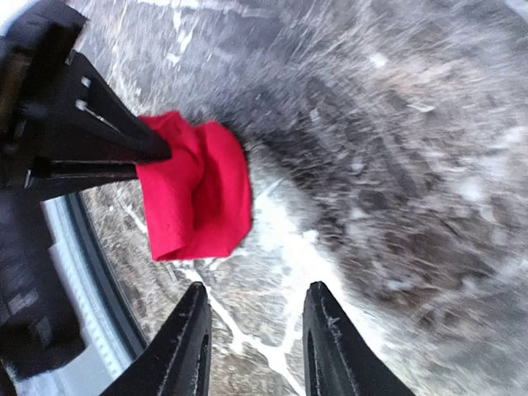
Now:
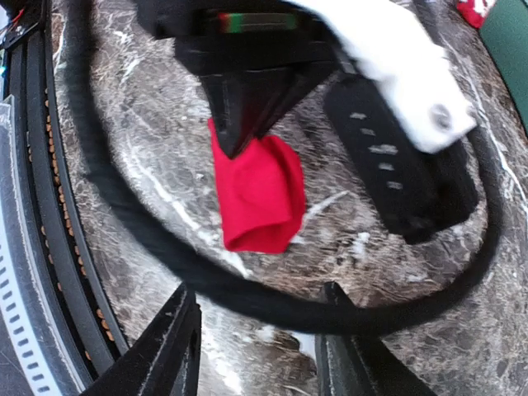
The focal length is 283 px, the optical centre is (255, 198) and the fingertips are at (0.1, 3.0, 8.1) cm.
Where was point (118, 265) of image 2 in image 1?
[133, 290]
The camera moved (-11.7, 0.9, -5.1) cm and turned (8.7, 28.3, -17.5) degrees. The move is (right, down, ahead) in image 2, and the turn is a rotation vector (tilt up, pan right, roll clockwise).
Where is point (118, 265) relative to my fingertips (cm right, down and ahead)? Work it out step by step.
Match in image 1: (133, 290)
Lens distortion: large, but it mostly cancels out here
With the camera's turn undone = (133, 290) rotated by (-8.7, -28.3, 17.5) degrees = (-177, 308)
Shift in x = -177 - 118 = -295 px
Pixels from centre = -177 - 255 = -432 px
Depth = (focal length * move right - pixels from centre * move ahead) / shift = (283 * (-11.7) - (-432) * (-5.1)) / (-295) = (-3311.1 - 2203.2) / (-295) = -5514.3 / (-295) = 18.7 cm
Right of the camera: about -10.1 cm
Down from the camera: about 4.9 cm
From the fingertips = (right, down, depth) - fingertips = (-10.1, 4.9, 18.7) - (0.1, 3.0, 8.1) = (-10.2, 1.9, 10.6) cm
Between the fingers? no
